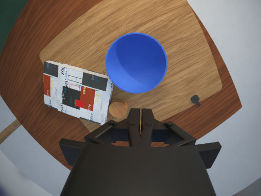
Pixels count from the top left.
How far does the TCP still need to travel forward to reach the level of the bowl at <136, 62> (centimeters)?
Roughly 22.5 centimeters ahead of the tips.
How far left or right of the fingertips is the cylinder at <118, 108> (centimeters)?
6.3 centimeters to the left or so.
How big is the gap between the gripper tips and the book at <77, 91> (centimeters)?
Close to 27.6 centimeters.
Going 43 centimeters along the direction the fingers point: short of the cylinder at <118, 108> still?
No
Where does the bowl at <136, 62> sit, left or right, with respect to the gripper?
That's left.
